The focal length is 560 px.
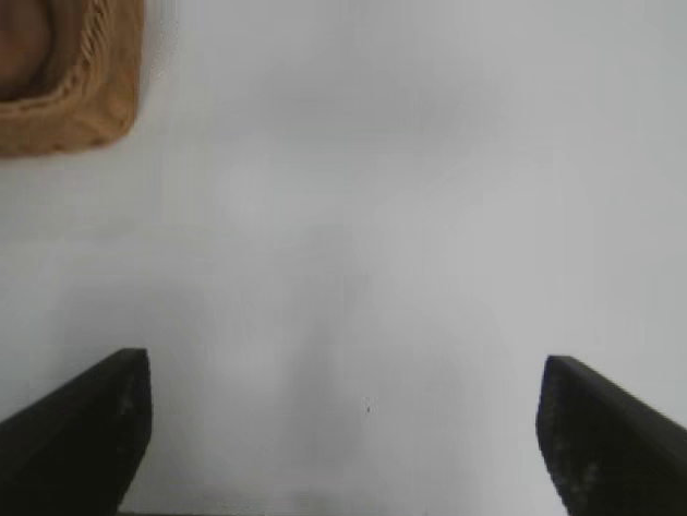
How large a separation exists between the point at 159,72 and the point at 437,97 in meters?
0.18

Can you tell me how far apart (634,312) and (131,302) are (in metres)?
0.29

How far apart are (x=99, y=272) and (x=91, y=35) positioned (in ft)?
0.44

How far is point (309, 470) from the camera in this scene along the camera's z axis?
0.998 feet

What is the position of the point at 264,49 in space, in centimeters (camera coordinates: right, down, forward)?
(-5.2, -13.8, 36.8)

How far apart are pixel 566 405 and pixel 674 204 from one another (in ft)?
0.93

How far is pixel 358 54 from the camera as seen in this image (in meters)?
0.36

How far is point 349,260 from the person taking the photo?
13.10 inches

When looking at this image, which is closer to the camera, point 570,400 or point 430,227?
point 570,400

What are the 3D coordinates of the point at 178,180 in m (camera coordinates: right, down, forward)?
(-0.103, -0.048, 0.348)

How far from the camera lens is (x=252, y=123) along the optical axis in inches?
13.91

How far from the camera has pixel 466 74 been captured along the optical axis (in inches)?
14.16

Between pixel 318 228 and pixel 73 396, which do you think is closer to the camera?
pixel 73 396

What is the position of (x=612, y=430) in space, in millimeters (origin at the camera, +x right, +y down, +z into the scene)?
(45, 29, 95)

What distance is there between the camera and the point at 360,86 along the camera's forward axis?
0.36 m

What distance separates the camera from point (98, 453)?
99mm

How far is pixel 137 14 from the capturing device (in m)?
0.36

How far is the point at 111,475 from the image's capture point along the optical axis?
104mm

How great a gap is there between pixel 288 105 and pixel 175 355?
168 millimetres

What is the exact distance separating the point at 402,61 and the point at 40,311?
269 mm

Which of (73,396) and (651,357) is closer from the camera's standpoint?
(73,396)
